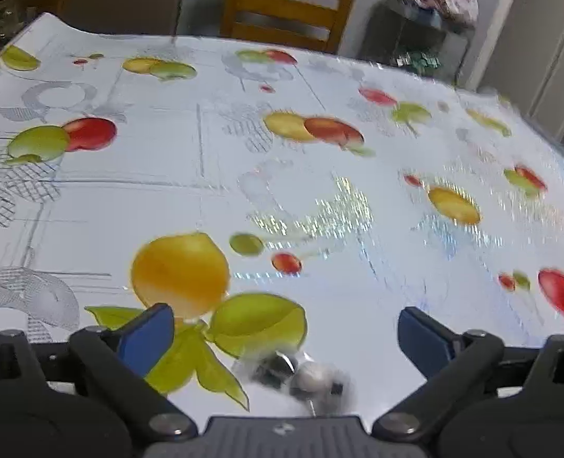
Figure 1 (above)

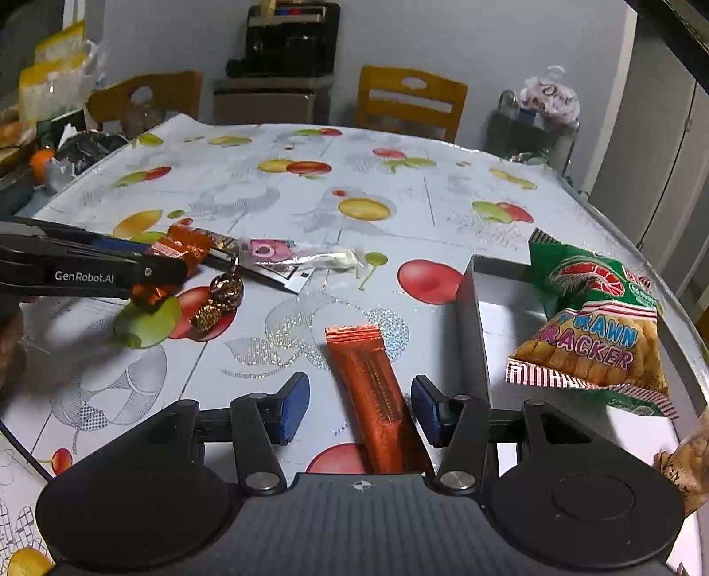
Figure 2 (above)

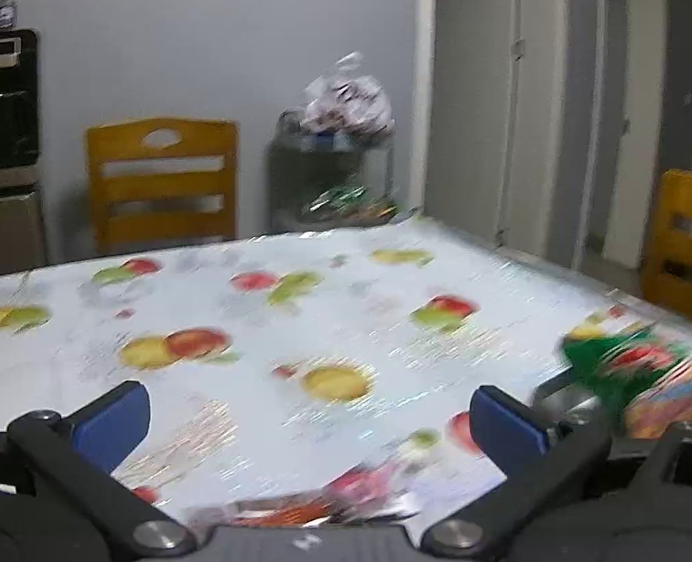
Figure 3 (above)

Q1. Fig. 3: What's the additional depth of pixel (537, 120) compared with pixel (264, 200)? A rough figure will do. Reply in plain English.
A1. Depth difference is 69 centimeters.

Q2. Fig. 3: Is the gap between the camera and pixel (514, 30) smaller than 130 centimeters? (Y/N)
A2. N

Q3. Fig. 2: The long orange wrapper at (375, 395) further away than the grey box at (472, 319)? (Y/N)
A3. N

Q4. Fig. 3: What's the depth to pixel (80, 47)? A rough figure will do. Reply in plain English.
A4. 115 centimeters or so.

